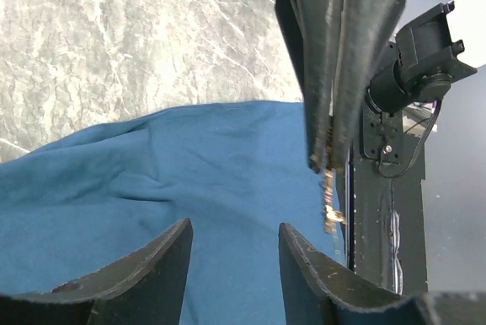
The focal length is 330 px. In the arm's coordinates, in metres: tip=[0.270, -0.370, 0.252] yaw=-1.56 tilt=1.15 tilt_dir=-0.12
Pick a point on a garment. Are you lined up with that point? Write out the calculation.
Garment: pixel (66, 208)
Where the gripper would land if lowered vertically: (185, 255)
Offset right in the picture ≈ -0.111 m
Offset up in the picture ≈ 0.034 m
Picture right, in the arm's axes = (cos(yaw), sin(yaw)) = (cos(-1.56), sin(-1.56)) = (0.011, -1.000)
Picture up, in the arm's axes = (-sin(yaw), cos(yaw)) = (1.000, 0.011)
Move = offset right * picture right + offset up * picture up = -0.111 * (0.011, -1.000) + 0.034 * (1.000, 0.011) = (0.033, 0.111) m
Target = tip + move = (0.270, -0.370) + (0.033, 0.111) = (0.303, -0.259) m
Distance to move = sqrt(0.033^2 + 0.111^2) = 0.116 m
Lined up (within 0.02 m)? 0.116 >= 0.02, so no
